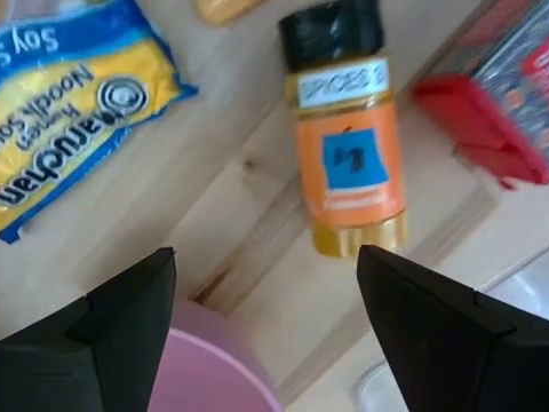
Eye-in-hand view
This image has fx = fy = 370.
In the camera's picture, would you move the gripper up or down to point at the black cap at pixel (329, 32)?
up
How far would my fingertips travel in a straight line to get to the small patterned box at pixel (512, 92) (cm)?
12.3 centimeters
would 10 centimeters of forward travel leave the gripper short of the packet at pixel (22, 84)
(Y/N)
N
Could you estimate how far the black cap at pixel (329, 32) is from the camera (cm)?
14.7 centimeters
left/right + up/down from the gripper's centerline to the packet at pixel (22, 84)
[cm]
10.7 centimeters left and 4.8 centimeters up
how far left or right do the fingers have to go to be in line with the black cap at pixel (329, 32)
[cm]
2.5 centimeters right
